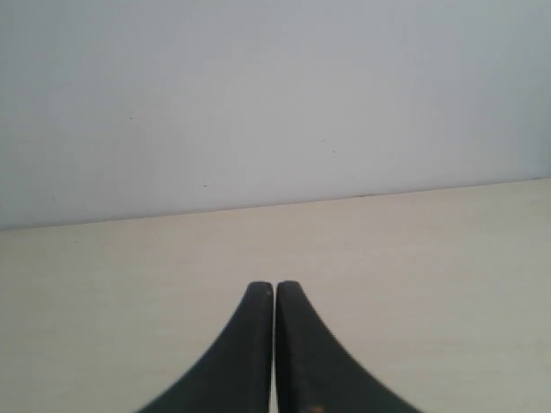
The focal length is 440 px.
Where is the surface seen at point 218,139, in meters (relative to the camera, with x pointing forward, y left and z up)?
(0.634, 0.084, 0.097)

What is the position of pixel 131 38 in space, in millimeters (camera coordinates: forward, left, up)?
(562, 187, 217)

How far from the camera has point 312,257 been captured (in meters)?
0.53

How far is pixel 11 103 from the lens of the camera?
0.59 m

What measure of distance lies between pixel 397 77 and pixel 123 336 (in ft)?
1.55

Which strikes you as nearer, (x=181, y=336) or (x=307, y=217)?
(x=181, y=336)

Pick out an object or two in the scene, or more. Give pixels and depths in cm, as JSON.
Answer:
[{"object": "table", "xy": [434, 262], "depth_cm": 49.8}]

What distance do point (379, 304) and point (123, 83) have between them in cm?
43.2

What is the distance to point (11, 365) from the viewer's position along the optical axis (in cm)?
41.8

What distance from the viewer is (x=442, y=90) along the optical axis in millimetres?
620

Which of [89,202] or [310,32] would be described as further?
[89,202]

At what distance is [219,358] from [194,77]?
1.829ft

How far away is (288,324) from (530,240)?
518mm

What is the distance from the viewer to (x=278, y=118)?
0.62 m

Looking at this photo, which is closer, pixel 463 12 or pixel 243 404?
pixel 243 404

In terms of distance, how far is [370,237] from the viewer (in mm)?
562

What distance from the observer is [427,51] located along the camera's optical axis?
1.942 feet

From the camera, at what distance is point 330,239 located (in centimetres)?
56.8
